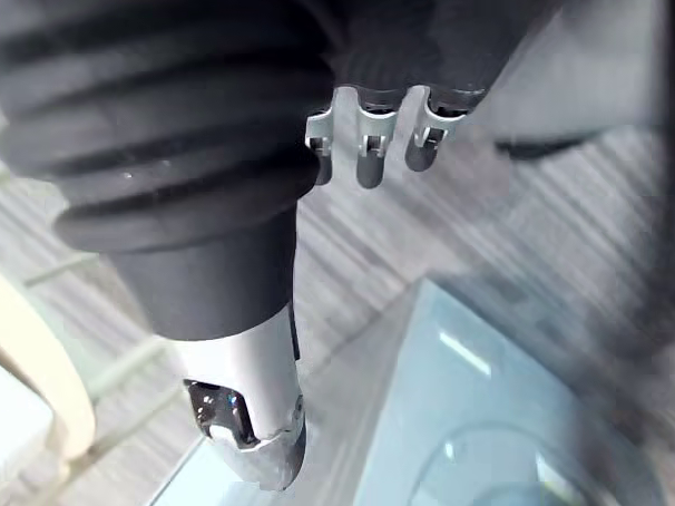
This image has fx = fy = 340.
Prompt: closest to cam between point 528,498 and point 221,383?
Response: Point 221,383

Prompt: closest to cam between point 175,474 and point 191,377?
Response: Point 191,377

Prompt: closest to cam between point 547,174 and point 211,432?
Response: Point 211,432

Prompt: Where along the depth axis is point 261,367, counting from the camera in cm?
Response: About 6.7 centimetres

